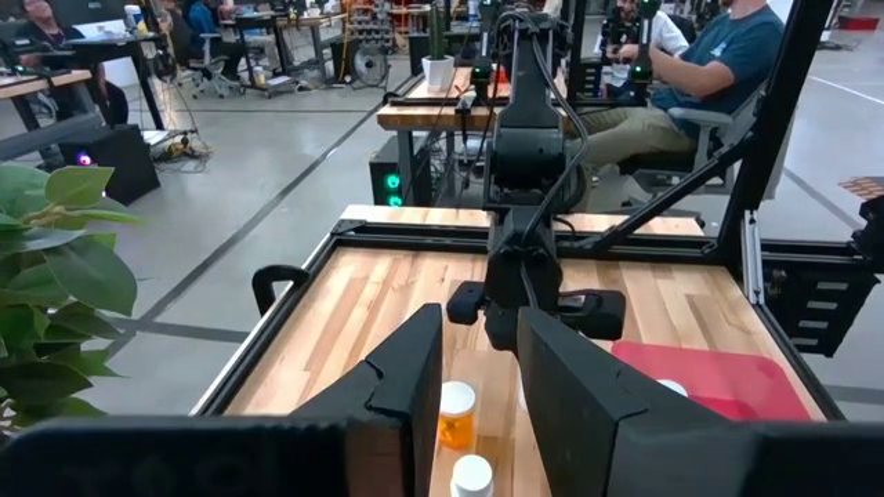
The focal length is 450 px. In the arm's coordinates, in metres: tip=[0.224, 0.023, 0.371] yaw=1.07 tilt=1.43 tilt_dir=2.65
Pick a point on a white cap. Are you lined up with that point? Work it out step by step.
White cap: pixel (470, 475)
Going straight down, the gripper lands: below the image
Gap right in the image ≈ -0.002 m
Gap up in the image ≈ 0.174 m
Image right, in the arm's axes = (cos(yaw), sin(yaw)) = (cos(1.07), sin(1.07)) = (0.480, 0.877)
Image up, in the arm's axes = (-sin(yaw), cos(yaw)) = (-0.877, 0.480)
Move = gap right × image right + gap up × image up = -0.002 × (0.480, 0.877) + 0.174 × (-0.877, 0.480) = (-0.154, 0.082) m
Goal = tip + move = (0.224, 0.023) + (-0.154, 0.082) = (0.070, 0.105) m
Distance to move = √((-0.154)² + 0.082²) = 0.174 m
Lined up (within 0.02 m)? 0.174 ≥ 0.02, so no
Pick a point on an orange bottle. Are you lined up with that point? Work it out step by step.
Orange bottle: pixel (457, 413)
Going straight down, the gripper lands: below the image
Gap right in the image ≈ -0.011 m
Gap up in the image ≈ 0.248 m
Image right, in the arm's axes = (cos(yaw), sin(yaw)) = (cos(1.07), sin(1.07)) = (0.480, 0.877)
Image up, in the arm's axes = (-sin(yaw), cos(yaw)) = (-0.877, 0.480)
Move = gap right × image right + gap up × image up = -0.011 × (0.480, 0.877) + 0.248 × (-0.877, 0.480) = (-0.223, 0.109) m
Goal = tip + move = (0.224, 0.023) + (-0.223, 0.109) = (0.001, 0.132) m
Distance to move = √((-0.223)² + 0.109²) = 0.248 m
Lined up (within 0.02 m)? 0.248 ≥ 0.02, so no
